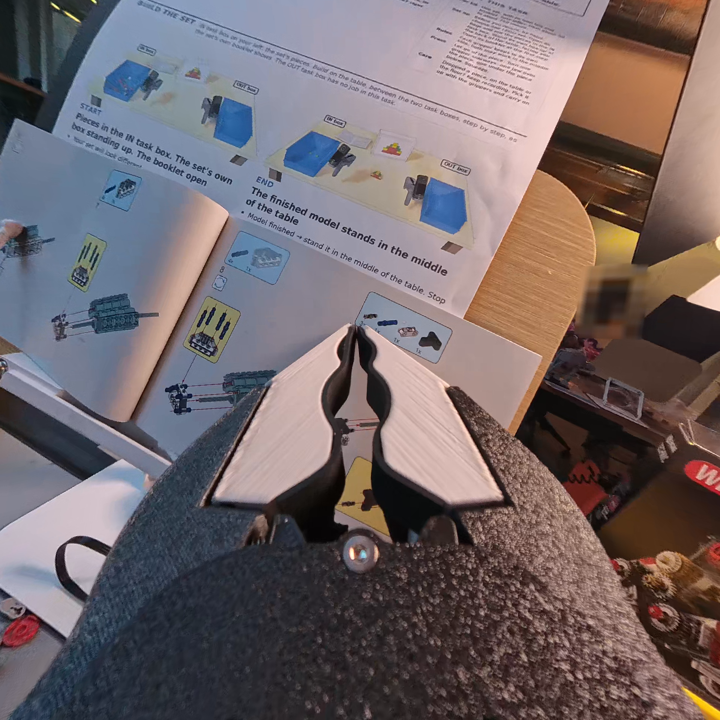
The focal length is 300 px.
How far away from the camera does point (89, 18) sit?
0.638ft

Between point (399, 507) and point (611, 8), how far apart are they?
3.184m

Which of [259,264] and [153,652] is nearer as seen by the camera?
[153,652]

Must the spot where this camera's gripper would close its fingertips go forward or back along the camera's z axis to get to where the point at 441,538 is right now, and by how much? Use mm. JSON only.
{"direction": "back", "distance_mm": 96}

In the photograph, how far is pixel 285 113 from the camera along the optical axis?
175 millimetres

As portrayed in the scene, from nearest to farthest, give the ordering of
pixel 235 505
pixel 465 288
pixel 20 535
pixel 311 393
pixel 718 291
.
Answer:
pixel 235 505 < pixel 311 393 < pixel 465 288 < pixel 20 535 < pixel 718 291

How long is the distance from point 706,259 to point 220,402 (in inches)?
18.17

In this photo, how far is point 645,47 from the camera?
2277 millimetres

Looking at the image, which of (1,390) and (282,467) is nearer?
(282,467)

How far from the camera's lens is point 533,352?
5.95 inches

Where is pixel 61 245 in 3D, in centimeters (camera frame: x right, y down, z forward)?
(-18.0, -6.9, 18.2)

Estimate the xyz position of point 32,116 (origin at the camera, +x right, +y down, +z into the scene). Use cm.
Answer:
(-233.5, -173.6, 215.3)

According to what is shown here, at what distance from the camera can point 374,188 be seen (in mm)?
165

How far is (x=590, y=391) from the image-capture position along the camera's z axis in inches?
56.43

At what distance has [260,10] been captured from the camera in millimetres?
188

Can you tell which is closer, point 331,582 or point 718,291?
point 331,582

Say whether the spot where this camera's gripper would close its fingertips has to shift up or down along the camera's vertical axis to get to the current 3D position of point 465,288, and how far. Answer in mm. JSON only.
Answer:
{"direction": "up", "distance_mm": 22}

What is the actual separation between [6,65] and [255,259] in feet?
22.169

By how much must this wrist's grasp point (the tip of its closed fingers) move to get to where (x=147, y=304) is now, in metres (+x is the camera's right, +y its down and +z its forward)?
(-0.111, -0.015, 0.006)

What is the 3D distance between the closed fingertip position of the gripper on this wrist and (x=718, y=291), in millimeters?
356

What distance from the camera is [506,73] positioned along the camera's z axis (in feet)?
0.565

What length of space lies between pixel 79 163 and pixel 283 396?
21.8 cm

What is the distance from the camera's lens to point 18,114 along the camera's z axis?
11.423ft

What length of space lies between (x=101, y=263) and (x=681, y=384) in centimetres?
190.0

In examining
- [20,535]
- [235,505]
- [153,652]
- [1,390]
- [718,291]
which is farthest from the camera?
[1,390]

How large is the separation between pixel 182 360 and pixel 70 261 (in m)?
0.096

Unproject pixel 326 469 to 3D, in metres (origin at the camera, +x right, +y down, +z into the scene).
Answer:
(-0.008, 0.026, 0.070)
